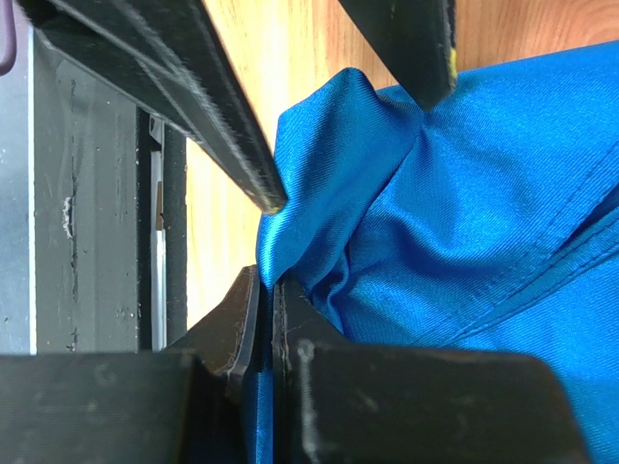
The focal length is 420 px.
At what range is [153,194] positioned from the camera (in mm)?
237

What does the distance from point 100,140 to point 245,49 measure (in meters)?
0.118

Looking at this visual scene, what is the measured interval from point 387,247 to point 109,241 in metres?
0.175

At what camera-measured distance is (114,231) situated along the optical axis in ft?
0.783

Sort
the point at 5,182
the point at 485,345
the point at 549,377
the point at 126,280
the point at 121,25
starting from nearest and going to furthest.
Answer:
the point at 549,377, the point at 121,25, the point at 485,345, the point at 126,280, the point at 5,182

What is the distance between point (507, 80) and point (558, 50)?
1.8cm

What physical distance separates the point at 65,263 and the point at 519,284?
0.263 m

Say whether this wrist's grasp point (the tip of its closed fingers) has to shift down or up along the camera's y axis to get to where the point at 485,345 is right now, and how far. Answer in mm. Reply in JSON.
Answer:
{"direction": "down", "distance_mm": 19}

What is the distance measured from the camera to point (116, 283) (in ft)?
0.783

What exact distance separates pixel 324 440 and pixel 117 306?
24.0 centimetres

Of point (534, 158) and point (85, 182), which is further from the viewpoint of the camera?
point (85, 182)

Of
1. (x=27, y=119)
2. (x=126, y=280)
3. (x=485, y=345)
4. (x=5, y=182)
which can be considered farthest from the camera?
(x=5, y=182)

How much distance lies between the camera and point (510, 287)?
0.420 feet

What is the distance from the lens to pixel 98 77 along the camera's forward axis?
0.105 metres

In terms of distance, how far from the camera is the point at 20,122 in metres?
0.300

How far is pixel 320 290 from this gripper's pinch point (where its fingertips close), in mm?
21

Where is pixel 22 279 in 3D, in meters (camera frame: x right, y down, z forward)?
(-0.223, 0.037, 0.299)

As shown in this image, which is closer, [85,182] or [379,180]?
[379,180]

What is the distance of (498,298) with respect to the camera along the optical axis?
5.13 inches

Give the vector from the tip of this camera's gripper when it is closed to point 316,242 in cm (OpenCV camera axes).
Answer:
(1.9, -1.3, -1.3)

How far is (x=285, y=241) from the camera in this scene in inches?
4.89

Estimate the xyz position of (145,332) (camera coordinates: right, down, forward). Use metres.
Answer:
(-0.095, 0.058, 0.231)

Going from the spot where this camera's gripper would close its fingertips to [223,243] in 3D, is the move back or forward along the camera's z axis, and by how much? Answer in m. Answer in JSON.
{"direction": "forward", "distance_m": 0.047}

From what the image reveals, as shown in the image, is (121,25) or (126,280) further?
(126,280)

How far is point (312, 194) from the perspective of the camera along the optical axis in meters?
0.122

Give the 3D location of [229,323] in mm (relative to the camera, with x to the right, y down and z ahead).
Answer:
(-18, 21, 92)

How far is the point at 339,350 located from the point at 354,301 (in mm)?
120
